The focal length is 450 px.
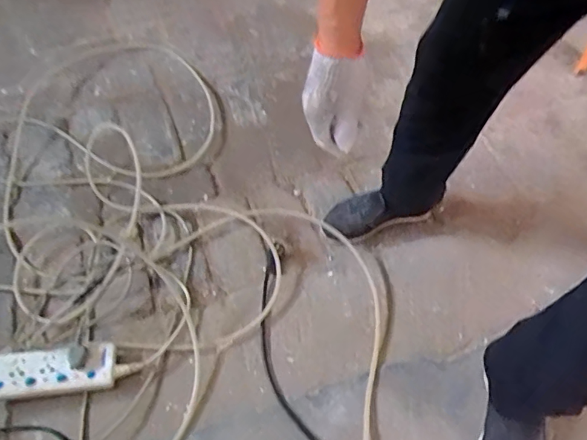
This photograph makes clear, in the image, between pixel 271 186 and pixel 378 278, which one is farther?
pixel 271 186

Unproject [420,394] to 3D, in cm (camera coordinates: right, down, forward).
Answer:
(22.5, 31.1, 81.5)

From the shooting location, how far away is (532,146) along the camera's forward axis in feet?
4.121

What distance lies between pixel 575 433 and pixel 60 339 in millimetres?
931

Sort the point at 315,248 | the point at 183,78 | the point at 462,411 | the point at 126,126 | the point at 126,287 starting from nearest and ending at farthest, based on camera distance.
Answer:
1. the point at 462,411
2. the point at 126,287
3. the point at 315,248
4. the point at 126,126
5. the point at 183,78

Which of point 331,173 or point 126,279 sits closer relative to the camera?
point 126,279

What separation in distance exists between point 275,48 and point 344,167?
513 millimetres

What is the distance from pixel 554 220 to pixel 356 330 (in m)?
0.593

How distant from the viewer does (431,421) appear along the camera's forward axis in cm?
79.2

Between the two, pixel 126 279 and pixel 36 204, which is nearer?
pixel 126 279

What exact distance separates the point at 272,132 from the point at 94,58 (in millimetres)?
618

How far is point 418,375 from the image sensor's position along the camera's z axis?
0.834 metres

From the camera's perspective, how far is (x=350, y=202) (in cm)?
108.1

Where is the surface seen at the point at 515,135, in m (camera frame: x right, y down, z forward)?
(0.605, -0.230, 1.264)

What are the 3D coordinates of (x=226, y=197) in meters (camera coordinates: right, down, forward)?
(-0.165, -0.056, 1.096)

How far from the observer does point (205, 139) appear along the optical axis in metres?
1.178

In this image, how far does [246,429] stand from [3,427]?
42.3 centimetres

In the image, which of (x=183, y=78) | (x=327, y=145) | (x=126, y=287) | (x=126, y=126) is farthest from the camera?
(x=183, y=78)

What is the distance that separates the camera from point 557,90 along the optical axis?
4.410ft

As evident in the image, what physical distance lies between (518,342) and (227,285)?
0.550 m

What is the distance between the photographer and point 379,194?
3.428 feet

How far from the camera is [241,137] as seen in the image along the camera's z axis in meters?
1.216

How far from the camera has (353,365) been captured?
840 millimetres
